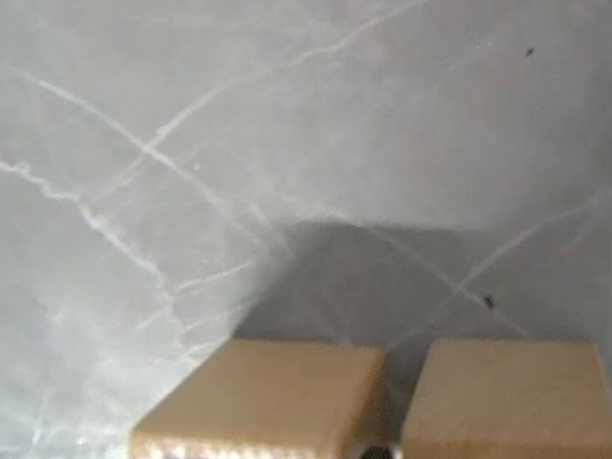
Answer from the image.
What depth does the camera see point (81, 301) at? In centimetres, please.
~13.4 cm
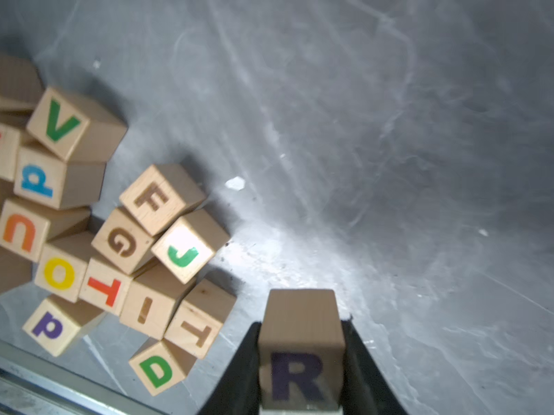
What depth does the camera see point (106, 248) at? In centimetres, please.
~15.4 cm
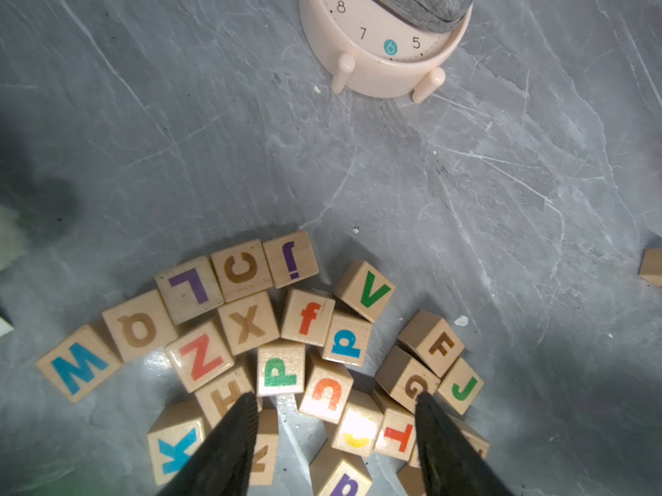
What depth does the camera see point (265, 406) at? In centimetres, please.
~19.8 cm
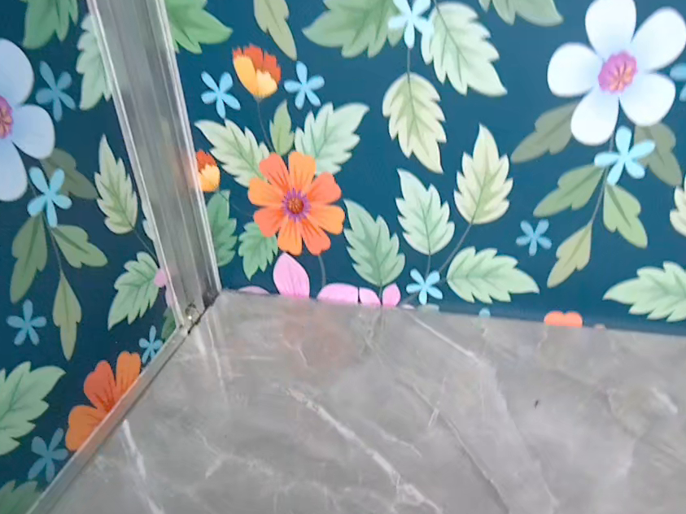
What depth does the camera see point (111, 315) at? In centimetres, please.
~45.2 cm
